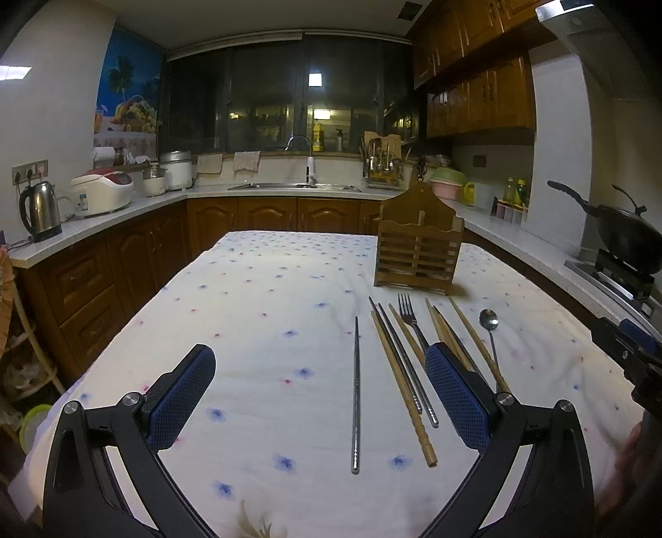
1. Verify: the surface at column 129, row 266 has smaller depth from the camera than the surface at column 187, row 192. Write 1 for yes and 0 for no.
1
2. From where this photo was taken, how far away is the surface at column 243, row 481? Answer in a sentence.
I'd estimate 13.1 cm.
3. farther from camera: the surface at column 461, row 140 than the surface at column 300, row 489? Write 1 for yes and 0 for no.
1
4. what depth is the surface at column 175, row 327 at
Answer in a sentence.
That's 29.0 cm.
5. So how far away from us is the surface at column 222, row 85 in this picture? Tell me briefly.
Approximately 167.4 cm.
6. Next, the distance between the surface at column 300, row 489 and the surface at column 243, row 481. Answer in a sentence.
The distance is about 4.1 cm.
